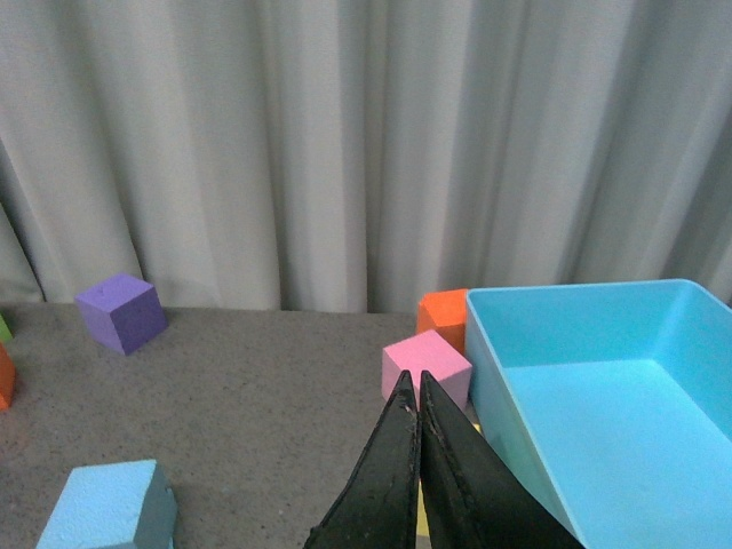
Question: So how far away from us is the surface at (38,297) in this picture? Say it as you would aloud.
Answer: Five hundred ninety-seven millimetres

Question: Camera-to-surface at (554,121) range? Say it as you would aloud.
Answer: Four hundred seventy-four millimetres

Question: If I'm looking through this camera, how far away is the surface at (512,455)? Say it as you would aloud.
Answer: Three hundred thirty-three millimetres

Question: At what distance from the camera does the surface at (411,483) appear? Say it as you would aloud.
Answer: Sixty-eight millimetres

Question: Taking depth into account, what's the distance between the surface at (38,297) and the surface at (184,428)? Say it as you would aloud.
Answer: Three hundred thirty-seven millimetres

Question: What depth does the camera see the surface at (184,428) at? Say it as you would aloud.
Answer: Four hundred twenty-two millimetres

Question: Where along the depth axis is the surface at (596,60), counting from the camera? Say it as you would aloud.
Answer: Four hundred eighteen millimetres

